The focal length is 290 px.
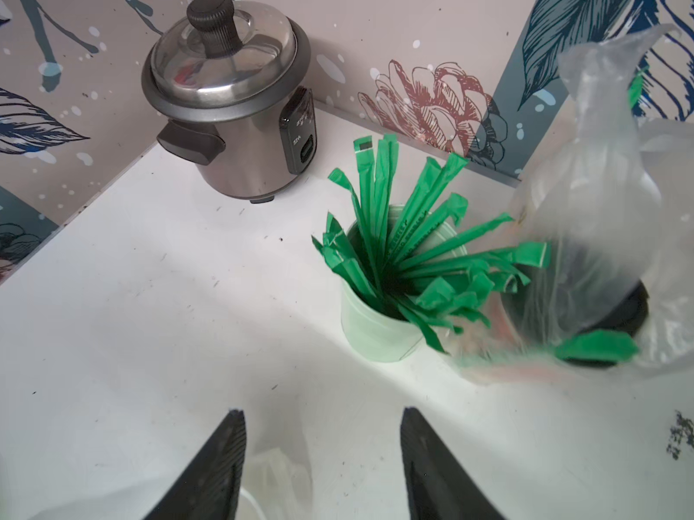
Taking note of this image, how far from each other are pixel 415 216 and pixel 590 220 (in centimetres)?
12.4

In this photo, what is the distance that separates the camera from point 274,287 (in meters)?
0.400

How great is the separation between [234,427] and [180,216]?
0.451 m

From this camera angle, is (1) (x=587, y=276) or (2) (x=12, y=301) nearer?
(1) (x=587, y=276)

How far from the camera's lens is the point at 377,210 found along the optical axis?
253 millimetres

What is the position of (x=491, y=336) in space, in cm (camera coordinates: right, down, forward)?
(12.0, 6.0, 25.6)

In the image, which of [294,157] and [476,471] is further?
[294,157]

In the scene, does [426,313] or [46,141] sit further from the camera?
[46,141]

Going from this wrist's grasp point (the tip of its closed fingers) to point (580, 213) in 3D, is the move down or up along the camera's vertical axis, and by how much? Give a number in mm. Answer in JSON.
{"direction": "up", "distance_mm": 73}

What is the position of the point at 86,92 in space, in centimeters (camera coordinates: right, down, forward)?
(-43.5, -26.0, 44.9)

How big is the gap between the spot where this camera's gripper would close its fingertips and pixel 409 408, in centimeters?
3.1

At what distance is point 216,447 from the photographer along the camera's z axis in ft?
0.239

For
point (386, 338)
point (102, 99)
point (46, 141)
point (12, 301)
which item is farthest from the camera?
point (102, 99)

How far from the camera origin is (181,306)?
386mm

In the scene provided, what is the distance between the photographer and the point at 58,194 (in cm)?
47.1

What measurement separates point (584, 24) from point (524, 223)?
0.960ft

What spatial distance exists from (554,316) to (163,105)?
0.390m

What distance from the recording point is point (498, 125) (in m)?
0.469

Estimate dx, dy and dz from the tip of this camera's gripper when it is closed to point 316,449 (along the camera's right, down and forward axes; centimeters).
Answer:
(-2.7, 14.4, 22.5)

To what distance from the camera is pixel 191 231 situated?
43.8 cm

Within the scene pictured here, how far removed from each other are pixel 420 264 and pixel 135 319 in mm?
377

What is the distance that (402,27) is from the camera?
433 mm

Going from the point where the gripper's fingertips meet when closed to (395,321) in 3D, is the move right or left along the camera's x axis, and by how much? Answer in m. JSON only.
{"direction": "right", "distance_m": 0.043}

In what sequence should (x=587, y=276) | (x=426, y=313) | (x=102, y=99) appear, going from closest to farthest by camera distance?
(x=587, y=276), (x=426, y=313), (x=102, y=99)

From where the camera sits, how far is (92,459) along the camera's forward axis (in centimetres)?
30.8

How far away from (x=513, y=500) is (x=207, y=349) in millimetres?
367

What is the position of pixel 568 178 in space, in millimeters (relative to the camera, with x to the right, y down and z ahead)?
(124, -43, 175)
